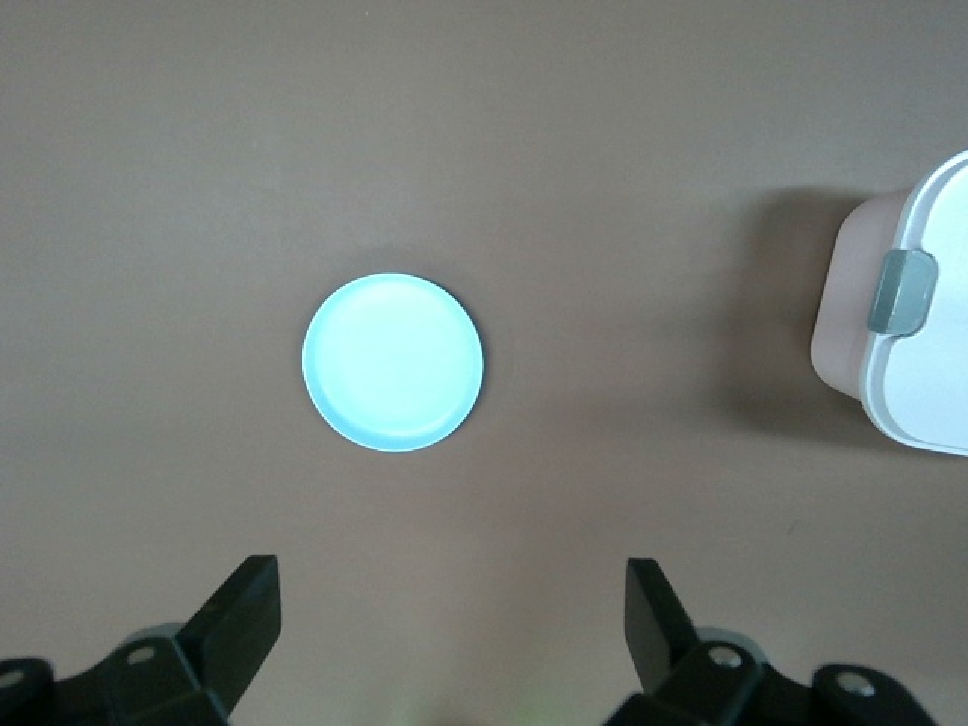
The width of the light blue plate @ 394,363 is 18.8 centimetres.
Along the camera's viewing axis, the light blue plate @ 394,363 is 61.7 centimetres out.
